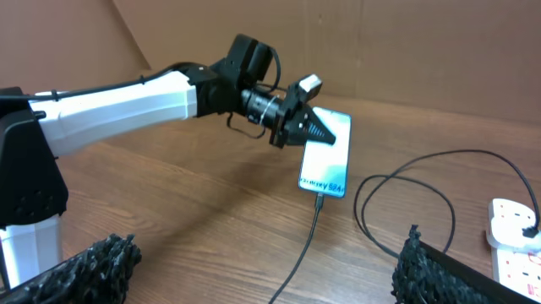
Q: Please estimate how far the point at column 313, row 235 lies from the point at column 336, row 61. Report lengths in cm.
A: About 46.1 cm.
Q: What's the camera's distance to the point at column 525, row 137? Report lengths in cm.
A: Maybe 61.5 cm.
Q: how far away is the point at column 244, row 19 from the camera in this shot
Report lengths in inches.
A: Maybe 30.0 in.
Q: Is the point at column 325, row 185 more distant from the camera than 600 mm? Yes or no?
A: no
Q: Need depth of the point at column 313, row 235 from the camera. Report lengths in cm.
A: Depth: 56.6 cm.
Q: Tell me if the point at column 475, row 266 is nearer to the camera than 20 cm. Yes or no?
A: no
